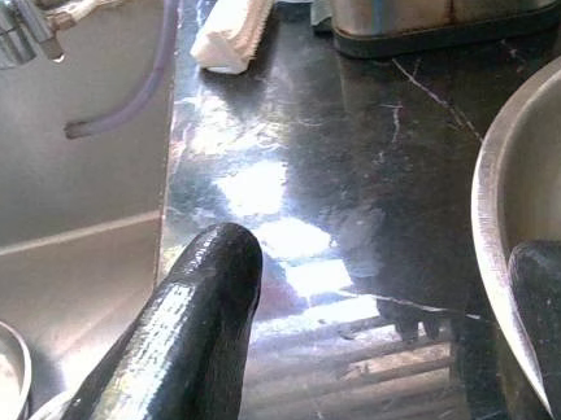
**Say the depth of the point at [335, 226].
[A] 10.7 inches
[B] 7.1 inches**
B

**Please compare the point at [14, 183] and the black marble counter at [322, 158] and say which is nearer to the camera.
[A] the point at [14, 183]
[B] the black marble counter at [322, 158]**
B

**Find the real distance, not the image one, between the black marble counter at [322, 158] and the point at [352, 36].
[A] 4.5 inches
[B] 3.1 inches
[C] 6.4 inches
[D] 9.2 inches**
B

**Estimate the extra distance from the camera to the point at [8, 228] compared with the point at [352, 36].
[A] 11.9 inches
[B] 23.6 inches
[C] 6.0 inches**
A

